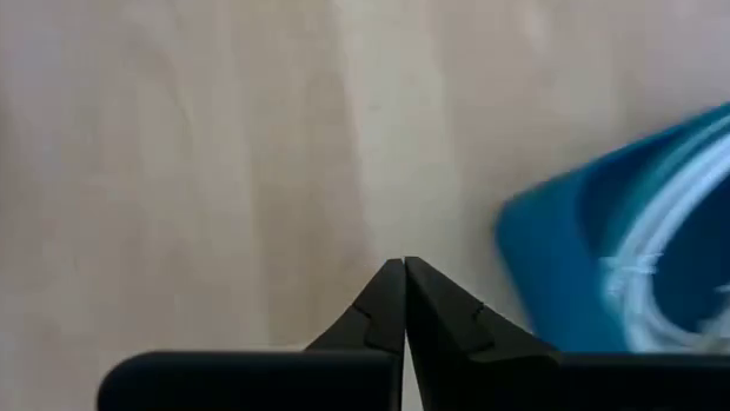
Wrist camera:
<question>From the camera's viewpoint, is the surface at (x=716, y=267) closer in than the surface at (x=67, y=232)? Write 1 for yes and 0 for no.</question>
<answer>0</answer>
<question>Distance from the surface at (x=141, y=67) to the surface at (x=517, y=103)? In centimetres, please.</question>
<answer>Approximately 17.9 cm.</answer>
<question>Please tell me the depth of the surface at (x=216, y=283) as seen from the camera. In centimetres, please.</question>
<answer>Approximately 16.4 cm.</answer>
